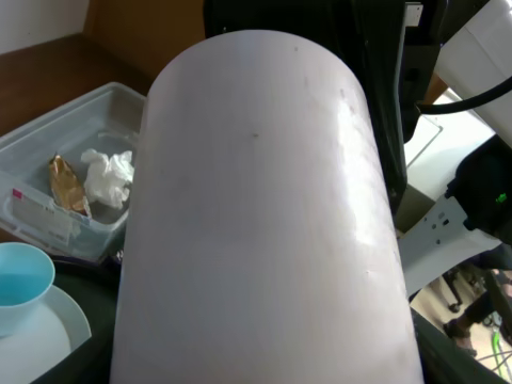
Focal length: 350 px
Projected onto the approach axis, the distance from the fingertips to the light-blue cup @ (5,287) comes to 8.7 inches.
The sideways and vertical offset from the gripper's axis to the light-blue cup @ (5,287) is 11.4 inches left and 7.4 inches down.
